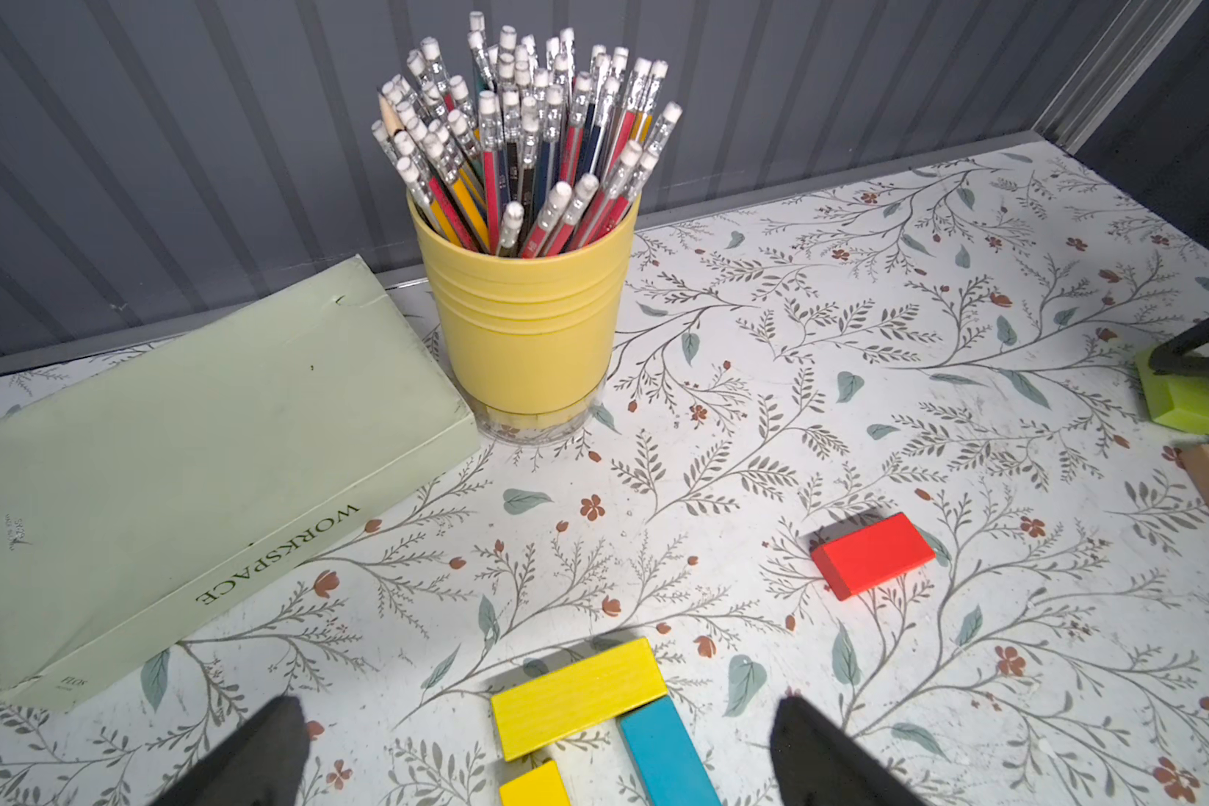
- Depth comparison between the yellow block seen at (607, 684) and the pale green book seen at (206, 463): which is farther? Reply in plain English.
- Of the two, the yellow block seen at (607, 684) and the pale green book seen at (206, 463), the farther is the pale green book.
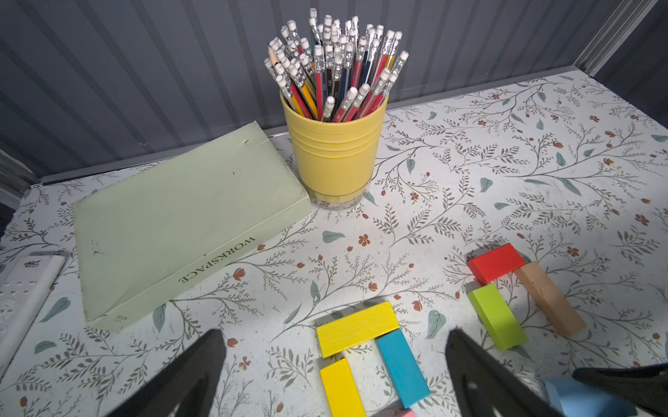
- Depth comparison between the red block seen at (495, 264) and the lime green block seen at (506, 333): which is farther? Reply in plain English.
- Of the two, the red block seen at (495, 264) and the lime green block seen at (506, 333), the farther is the red block.
